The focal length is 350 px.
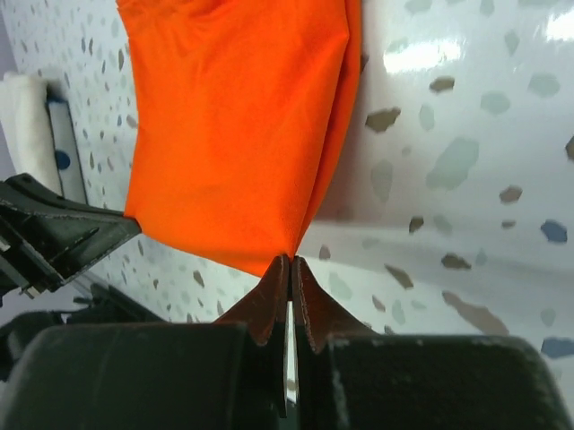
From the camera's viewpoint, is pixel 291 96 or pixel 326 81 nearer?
pixel 326 81

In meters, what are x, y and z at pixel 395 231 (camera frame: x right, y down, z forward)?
(0.052, 0.006, 0.182)

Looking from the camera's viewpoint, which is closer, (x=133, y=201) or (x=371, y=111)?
(x=371, y=111)

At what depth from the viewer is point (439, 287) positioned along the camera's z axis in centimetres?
17.2

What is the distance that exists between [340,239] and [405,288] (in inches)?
1.81

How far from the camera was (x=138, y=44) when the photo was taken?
288 millimetres

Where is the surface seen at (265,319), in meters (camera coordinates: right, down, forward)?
(-0.006, 0.022, 0.080)

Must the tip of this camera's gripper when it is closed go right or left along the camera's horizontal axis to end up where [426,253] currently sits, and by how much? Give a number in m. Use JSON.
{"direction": "right", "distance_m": 0.066}

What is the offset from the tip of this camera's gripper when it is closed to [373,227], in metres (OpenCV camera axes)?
(0.044, -0.014, 0.041)

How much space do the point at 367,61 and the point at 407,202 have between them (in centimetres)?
7.0

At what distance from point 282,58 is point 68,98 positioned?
0.42 metres

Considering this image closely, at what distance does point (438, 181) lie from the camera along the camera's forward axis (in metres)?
0.16

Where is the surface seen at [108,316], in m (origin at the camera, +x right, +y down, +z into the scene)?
(-0.268, 0.139, 0.506)

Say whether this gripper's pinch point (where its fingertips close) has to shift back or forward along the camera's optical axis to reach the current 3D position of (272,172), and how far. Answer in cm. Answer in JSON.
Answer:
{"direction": "forward", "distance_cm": 4.7}

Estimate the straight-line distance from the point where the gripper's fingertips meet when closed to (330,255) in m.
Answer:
0.07

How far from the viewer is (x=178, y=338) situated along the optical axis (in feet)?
0.11

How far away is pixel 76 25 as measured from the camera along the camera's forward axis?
0.39 m

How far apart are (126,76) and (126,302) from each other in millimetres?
320

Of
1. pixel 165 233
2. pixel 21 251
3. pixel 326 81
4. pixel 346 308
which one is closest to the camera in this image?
pixel 326 81

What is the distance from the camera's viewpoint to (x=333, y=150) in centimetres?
17.8

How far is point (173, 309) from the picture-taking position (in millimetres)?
406

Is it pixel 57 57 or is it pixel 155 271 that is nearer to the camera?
pixel 155 271

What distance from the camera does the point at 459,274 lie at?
164mm

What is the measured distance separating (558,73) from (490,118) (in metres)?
0.03

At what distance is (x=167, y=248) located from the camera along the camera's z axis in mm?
377

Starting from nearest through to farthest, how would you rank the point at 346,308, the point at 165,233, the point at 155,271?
1. the point at 346,308
2. the point at 165,233
3. the point at 155,271
